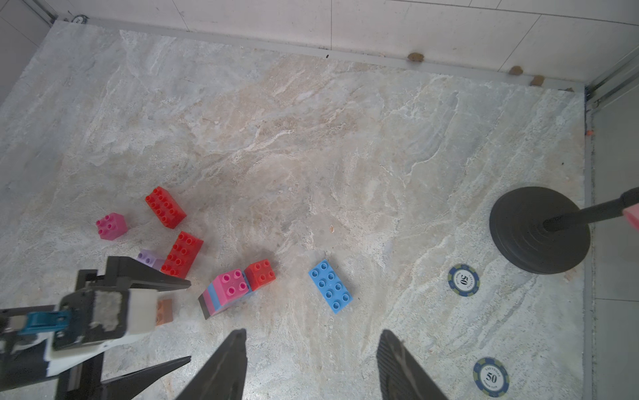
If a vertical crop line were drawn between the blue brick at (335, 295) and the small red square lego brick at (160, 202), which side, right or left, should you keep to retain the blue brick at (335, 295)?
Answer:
Right.
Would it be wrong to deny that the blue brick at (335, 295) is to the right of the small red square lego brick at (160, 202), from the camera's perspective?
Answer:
Yes.
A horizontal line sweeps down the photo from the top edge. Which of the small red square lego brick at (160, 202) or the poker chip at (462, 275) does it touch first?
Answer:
The small red square lego brick.
